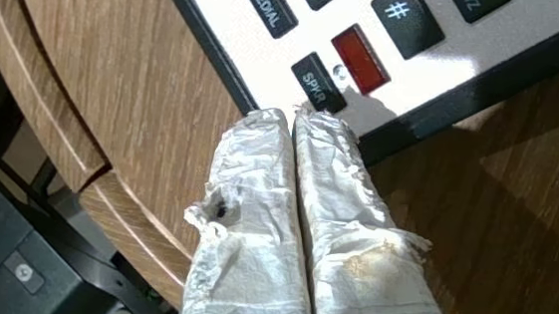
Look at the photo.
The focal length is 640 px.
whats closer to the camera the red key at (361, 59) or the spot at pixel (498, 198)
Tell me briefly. the red key at (361, 59)
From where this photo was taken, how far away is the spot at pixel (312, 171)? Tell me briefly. 10.6 centimetres from the camera.
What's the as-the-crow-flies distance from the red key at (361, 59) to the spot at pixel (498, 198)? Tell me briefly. Estimated: 6.4 centimetres.
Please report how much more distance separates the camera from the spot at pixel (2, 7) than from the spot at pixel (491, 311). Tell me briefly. Looks like 3.5 centimetres.
